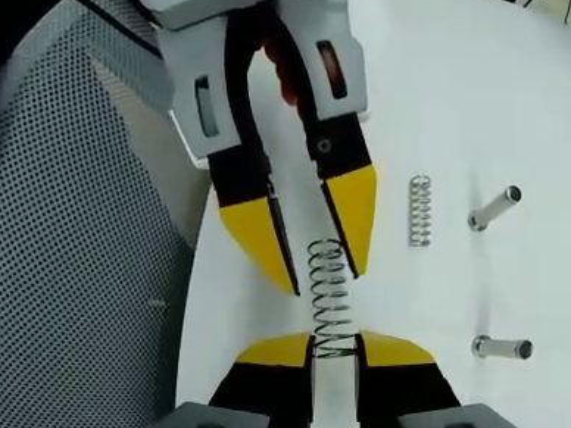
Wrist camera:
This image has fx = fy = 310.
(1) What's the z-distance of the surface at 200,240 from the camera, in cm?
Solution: 23 cm
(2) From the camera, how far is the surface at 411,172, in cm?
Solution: 23 cm
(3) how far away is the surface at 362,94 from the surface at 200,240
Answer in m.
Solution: 0.17 m
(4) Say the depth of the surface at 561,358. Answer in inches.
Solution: 6 in
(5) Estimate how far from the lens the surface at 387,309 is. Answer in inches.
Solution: 8 in
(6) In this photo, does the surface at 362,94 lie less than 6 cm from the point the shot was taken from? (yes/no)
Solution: no
